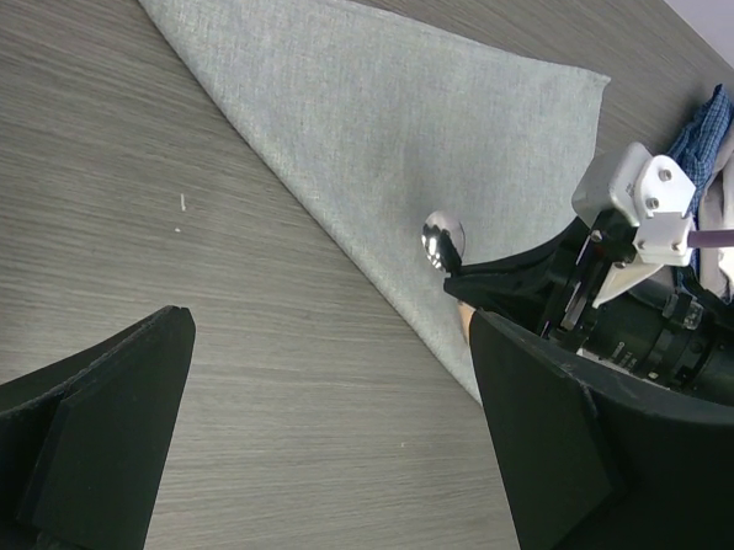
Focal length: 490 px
How far forward until the jaws are level with the cloth at (391, 119)? -> Looks like 24.3 cm.
What side-to-side motion aligns the claw with the cloth at (391, 119)? -> 4.4 cm right.
